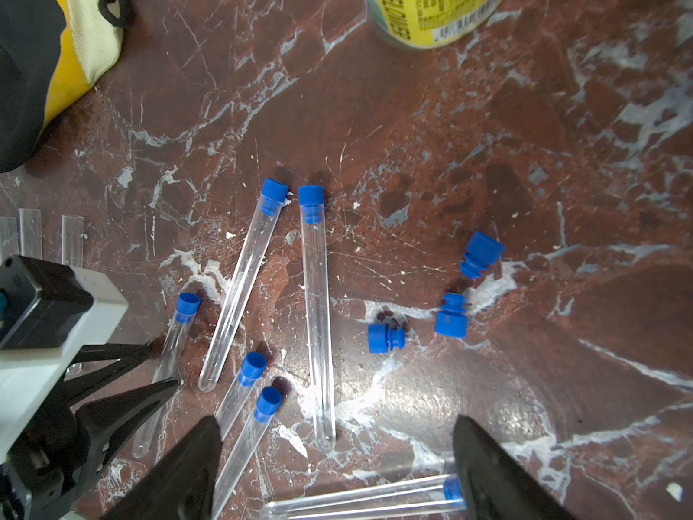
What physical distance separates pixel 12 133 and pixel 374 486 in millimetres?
405

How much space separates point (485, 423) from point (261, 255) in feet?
0.542

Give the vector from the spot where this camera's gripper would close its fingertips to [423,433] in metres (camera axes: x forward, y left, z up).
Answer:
(0.082, -0.049, -0.046)

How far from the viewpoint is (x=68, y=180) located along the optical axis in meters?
0.268

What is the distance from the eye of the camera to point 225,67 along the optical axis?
0.201m

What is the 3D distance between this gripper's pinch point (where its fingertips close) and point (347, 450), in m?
0.120

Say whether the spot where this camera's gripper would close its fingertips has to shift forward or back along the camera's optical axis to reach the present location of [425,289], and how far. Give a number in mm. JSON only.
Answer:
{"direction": "forward", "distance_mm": 75}

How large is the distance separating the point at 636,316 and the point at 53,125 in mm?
459

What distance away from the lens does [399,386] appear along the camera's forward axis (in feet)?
0.588

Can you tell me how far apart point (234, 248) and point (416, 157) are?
5.41 inches

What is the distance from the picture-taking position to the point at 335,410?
19.5 centimetres

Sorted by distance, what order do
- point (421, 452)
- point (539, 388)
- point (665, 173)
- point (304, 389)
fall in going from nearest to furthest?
point (665, 173)
point (539, 388)
point (421, 452)
point (304, 389)

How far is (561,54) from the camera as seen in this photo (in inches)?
5.54

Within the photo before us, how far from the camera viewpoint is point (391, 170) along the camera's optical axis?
0.559 feet

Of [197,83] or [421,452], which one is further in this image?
[197,83]

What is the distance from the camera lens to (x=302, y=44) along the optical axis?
0.181 meters

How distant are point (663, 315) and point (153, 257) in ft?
1.056

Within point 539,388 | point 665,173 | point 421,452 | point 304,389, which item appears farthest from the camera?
point 304,389

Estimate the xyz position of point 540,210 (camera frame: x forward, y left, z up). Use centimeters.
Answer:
(14.9, -9.5, 2.3)

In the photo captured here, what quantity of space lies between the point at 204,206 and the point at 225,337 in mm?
95

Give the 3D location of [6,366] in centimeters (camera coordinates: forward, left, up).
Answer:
(12.6, 15.6, -4.5)

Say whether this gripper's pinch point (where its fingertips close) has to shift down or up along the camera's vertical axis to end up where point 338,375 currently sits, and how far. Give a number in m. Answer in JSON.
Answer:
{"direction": "down", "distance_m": 0.020}

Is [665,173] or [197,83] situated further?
[197,83]

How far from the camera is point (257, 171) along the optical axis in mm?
200

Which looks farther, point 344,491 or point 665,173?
point 344,491

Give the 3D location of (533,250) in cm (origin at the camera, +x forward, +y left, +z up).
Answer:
(15.1, -9.3, 0.4)

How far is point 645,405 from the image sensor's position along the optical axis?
0.142 metres
